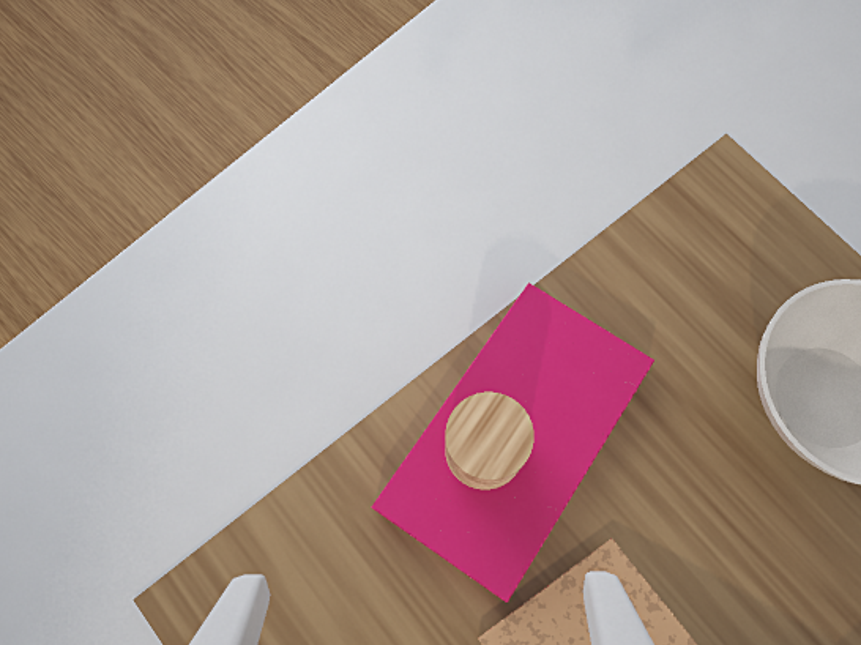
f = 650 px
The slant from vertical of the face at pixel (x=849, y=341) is 42 deg.
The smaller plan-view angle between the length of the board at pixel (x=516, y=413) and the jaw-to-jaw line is 56 deg.
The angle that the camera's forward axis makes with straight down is 21 deg.
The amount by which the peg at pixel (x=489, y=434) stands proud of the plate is 1 inch.
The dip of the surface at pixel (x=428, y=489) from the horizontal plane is 0 deg.
